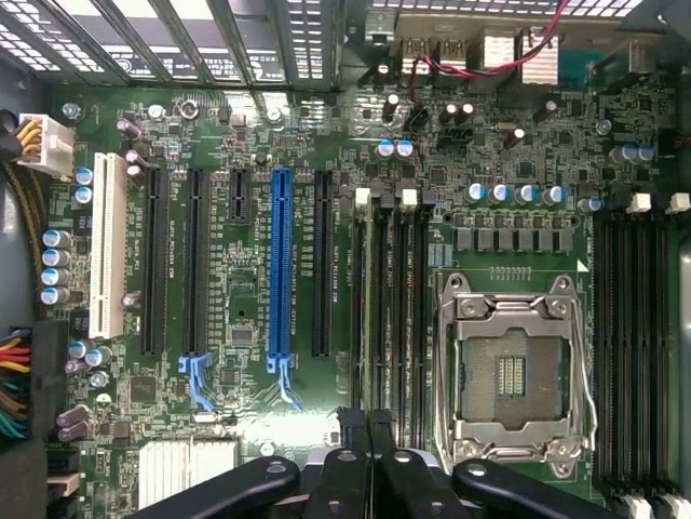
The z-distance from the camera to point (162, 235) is 20.7 cm.
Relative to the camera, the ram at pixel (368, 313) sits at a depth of 20.9 cm.
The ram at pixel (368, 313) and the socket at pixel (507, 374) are 7.7 cm apart.
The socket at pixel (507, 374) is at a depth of 21.2 cm.
